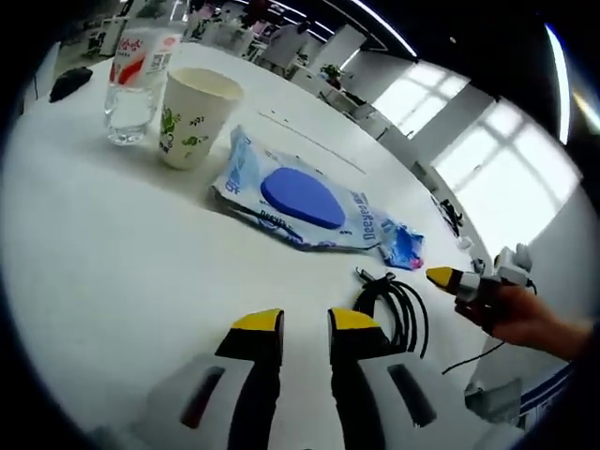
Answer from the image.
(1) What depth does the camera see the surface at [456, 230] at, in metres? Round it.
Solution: approximately 1.19 metres
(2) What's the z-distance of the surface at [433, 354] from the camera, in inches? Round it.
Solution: approximately 8 inches
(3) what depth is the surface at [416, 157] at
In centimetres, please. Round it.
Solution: approximately 159 centimetres
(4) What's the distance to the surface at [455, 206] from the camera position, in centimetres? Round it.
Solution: approximately 194 centimetres
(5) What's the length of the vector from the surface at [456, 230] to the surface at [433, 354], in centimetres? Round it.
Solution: approximately 138 centimetres
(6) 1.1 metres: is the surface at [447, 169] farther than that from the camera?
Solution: yes
